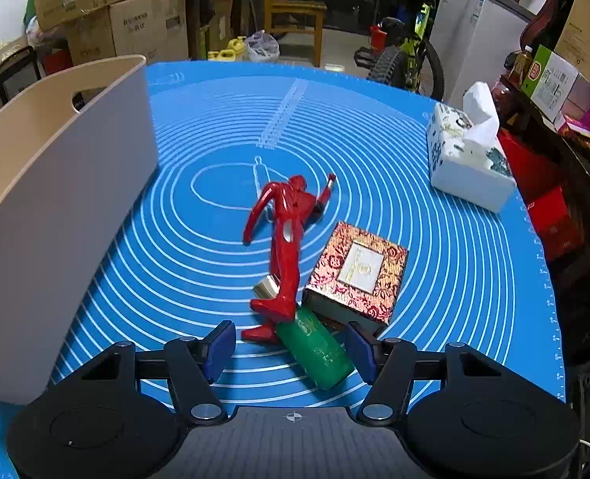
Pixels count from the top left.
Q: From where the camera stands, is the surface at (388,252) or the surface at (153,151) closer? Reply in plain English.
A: I'd say the surface at (388,252).
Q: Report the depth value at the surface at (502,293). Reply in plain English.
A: I'd estimate 20.8 cm.
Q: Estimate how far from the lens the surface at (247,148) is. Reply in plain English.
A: 29.5 cm from the camera.
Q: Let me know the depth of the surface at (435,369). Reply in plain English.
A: Its depth is about 8.0 cm.
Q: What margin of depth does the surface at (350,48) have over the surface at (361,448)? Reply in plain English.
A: About 196.9 cm further away.
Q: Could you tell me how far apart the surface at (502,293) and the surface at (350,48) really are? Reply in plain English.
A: My estimate is 245.5 cm.
